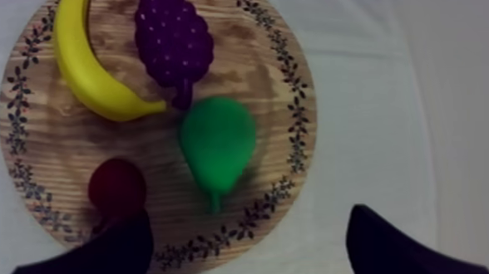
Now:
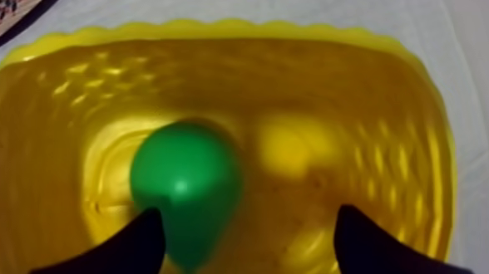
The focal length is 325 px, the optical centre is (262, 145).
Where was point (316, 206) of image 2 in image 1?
out of view
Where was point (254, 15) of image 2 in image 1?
[348, 273]
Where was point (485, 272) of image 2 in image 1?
out of view
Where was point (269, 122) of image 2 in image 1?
out of view
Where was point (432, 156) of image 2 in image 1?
out of view
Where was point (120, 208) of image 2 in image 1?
out of view
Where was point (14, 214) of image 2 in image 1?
out of view
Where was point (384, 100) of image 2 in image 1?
out of view
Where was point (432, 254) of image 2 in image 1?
out of view
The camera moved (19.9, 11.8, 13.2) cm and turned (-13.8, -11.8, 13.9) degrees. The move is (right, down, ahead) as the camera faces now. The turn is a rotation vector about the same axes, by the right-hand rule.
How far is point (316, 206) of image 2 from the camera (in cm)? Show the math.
Match in image 1: out of view, so can't triangulate
Depth ≈ 22.0 cm
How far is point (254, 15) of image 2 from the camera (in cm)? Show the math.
Match in image 1: (348, 273)
Lens distortion: too large to triangulate
Depth ≈ 20.6 cm
